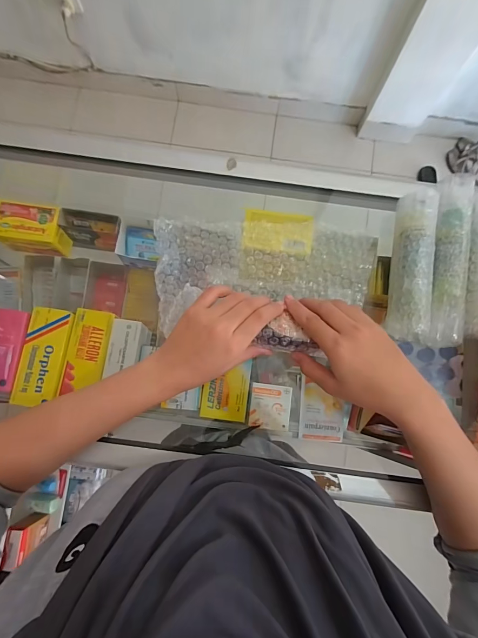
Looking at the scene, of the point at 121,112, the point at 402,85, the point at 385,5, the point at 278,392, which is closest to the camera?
the point at 278,392

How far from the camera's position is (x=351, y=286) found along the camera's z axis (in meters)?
0.39

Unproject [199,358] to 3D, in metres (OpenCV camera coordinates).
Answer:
(-0.038, 0.042, 0.298)

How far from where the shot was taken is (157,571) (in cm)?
17.0

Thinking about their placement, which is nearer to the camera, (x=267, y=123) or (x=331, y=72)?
(x=331, y=72)

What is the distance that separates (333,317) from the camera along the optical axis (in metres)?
0.31

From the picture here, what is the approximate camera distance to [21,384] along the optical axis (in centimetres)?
49.3

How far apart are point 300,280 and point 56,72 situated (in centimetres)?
181.5

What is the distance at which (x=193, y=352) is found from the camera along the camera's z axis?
29.9 cm

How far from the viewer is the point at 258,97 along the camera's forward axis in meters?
1.58

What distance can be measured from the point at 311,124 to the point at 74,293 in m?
1.43

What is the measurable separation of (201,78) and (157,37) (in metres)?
0.22

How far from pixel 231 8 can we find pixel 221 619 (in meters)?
1.80

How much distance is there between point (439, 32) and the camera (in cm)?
127.3

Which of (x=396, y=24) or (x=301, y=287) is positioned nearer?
(x=301, y=287)

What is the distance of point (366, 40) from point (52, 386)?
163.5 cm

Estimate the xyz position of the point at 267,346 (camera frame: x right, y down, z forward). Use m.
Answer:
(0.030, 0.035, 0.336)

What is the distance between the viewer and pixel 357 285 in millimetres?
385

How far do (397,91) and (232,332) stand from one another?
63.69 inches

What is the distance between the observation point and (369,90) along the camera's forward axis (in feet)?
4.85

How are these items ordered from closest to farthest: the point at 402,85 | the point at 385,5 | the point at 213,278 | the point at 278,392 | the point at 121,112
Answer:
the point at 213,278 < the point at 278,392 < the point at 385,5 < the point at 402,85 < the point at 121,112

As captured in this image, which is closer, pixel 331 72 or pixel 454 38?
pixel 454 38

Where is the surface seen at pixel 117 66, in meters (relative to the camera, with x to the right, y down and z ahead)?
(-0.542, -1.087, 1.543)
